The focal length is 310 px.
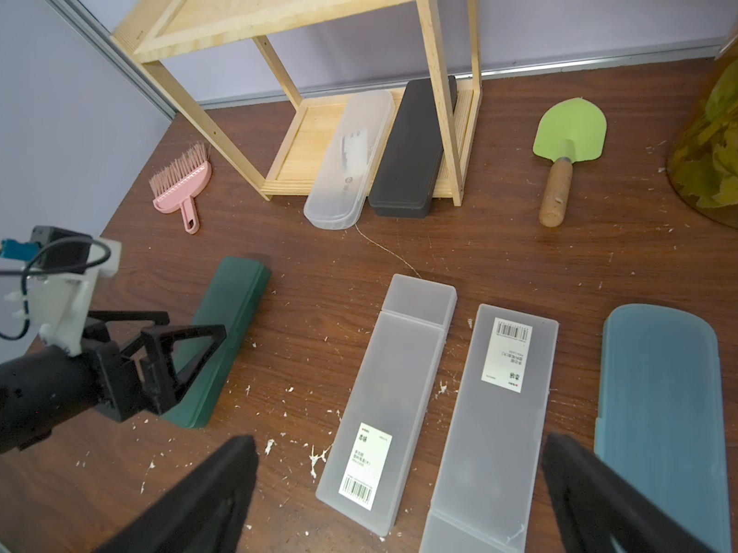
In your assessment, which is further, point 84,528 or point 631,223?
point 84,528

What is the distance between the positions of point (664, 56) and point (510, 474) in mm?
489

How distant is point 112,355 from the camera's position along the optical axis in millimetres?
265

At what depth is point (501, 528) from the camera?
227 mm

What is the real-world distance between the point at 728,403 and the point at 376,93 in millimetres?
504

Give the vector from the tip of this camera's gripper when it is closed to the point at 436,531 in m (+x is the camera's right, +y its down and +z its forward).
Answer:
(0.047, 0.139, 0.148)

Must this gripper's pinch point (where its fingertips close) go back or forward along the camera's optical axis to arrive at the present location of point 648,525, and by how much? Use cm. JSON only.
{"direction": "back", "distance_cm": 4.0}

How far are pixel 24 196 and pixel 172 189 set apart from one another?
24.3cm

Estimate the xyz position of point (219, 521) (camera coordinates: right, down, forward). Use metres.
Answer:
(-0.036, 0.056, 0.077)

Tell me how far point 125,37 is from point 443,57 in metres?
0.296

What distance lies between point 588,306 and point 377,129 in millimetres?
334

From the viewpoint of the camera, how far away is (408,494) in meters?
0.276

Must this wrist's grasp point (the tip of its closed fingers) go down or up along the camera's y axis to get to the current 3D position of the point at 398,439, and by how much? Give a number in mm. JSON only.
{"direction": "down", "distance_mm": 87}

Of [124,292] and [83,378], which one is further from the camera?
[124,292]

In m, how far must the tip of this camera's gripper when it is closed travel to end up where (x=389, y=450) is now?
0.208

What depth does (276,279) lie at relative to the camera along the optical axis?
0.443 meters

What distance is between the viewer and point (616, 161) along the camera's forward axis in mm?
330

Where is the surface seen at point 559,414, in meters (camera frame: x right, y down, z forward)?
(0.163, 0.110, 0.256)

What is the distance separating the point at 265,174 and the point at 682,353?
580mm

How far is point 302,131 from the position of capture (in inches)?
20.64

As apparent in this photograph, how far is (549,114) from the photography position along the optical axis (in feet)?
1.241

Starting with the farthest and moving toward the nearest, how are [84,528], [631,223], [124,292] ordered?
[124,292]
[84,528]
[631,223]

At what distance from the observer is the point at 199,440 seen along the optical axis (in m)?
0.375

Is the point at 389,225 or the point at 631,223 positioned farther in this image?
the point at 389,225

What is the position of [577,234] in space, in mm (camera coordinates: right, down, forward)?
(219, -41, 314)

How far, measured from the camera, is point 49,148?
2.015 feet

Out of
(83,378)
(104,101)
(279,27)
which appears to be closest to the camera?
(279,27)
